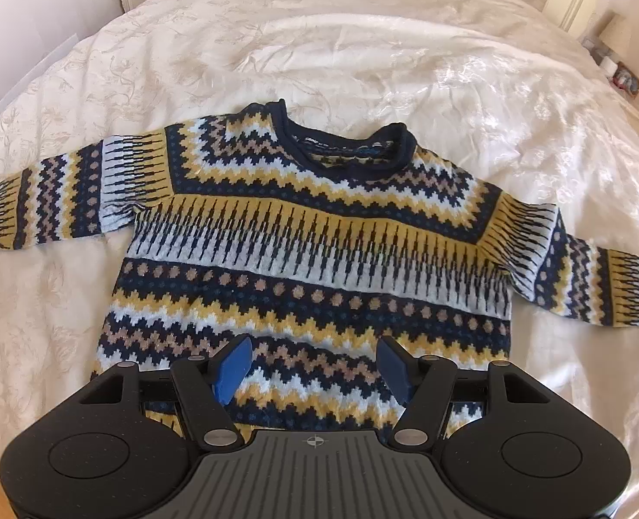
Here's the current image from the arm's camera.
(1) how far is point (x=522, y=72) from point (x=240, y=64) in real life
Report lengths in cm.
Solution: 69.4
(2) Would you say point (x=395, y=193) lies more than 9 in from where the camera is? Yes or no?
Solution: Yes.
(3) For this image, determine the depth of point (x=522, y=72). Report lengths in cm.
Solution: 60.3
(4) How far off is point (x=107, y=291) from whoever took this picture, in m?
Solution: 0.277
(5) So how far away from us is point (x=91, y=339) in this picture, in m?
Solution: 0.252
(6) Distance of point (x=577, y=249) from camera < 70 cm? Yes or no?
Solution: Yes.
